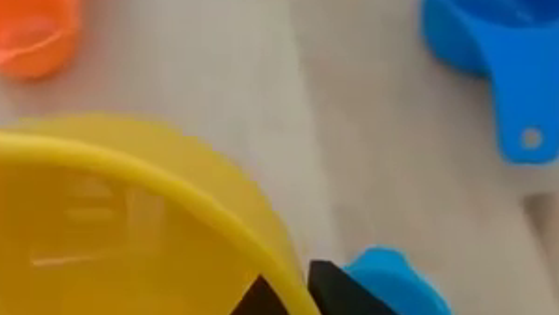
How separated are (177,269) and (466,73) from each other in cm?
26.2

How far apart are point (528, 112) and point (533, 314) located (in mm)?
92

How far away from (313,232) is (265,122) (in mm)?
68

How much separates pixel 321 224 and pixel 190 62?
0.12 metres

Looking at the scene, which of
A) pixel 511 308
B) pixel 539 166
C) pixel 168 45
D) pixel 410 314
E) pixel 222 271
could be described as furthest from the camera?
pixel 168 45

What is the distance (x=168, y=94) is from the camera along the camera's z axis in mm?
334

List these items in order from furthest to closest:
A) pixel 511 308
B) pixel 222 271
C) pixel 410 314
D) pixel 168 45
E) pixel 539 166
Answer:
pixel 168 45
pixel 539 166
pixel 511 308
pixel 410 314
pixel 222 271

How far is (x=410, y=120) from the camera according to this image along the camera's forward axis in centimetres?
32.6

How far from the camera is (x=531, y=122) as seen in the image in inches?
11.12

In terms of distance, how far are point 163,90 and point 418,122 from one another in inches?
5.49

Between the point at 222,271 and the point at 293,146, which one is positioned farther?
the point at 293,146

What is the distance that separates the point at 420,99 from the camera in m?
0.33

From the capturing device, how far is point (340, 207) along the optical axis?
0.987 ft

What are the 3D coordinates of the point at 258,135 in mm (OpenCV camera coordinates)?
(-12, -12, 322)

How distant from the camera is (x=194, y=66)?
1.126 ft

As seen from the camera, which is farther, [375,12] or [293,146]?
[375,12]

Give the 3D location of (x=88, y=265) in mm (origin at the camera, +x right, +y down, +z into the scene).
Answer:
(-39, 22, 119)

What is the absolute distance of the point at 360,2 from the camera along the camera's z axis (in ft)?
1.20

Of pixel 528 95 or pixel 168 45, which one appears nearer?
pixel 528 95

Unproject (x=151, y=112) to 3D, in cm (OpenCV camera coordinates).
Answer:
(-7.0, -2.4, 32.8)

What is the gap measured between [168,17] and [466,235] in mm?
208

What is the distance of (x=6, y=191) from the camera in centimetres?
11.0

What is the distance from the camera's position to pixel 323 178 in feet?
1.01
